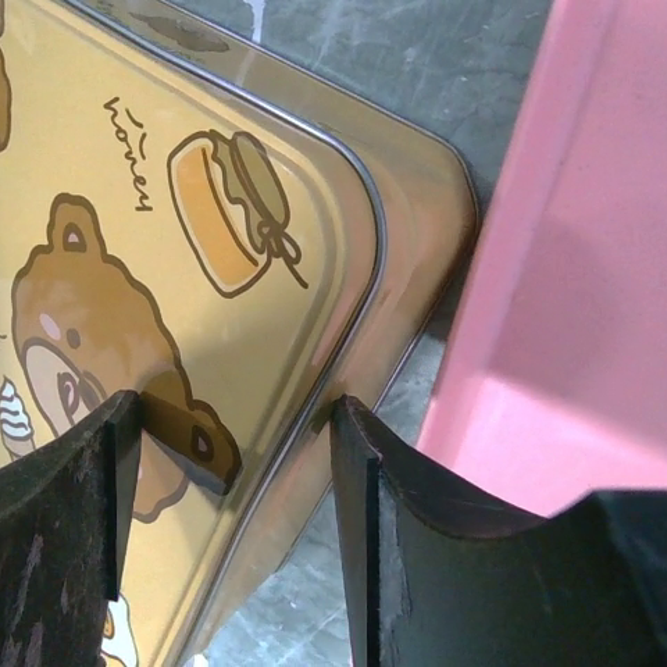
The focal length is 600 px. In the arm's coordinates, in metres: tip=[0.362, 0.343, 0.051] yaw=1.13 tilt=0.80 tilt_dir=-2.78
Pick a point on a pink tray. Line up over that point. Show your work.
Pink tray: at (644, 367)
Spot straight below the gripper: (240, 406)
Gap right in the image: about 0.080 m
Gap up in the image: about 0.014 m
Image right, in the arm's axes = (cos(yaw), sin(yaw)) = (cos(1.13), sin(1.13)) = (0.427, 0.904)
Image up, in the arm's axes = (-sin(yaw), cos(yaw)) = (-0.904, 0.427)
Move = gap right * image right + gap up * image up = 0.080 * (0.427, 0.904) + 0.014 * (-0.904, 0.427) = (0.022, 0.078) m
New position = tip + move = (0.362, 0.343) + (0.022, 0.078) = (0.384, 0.421) m
Length of the move = sqrt(0.022^2 + 0.078^2) = 0.081 m
Lined up before the move (within 0.02 m)? 0.081 >= 0.02, so no
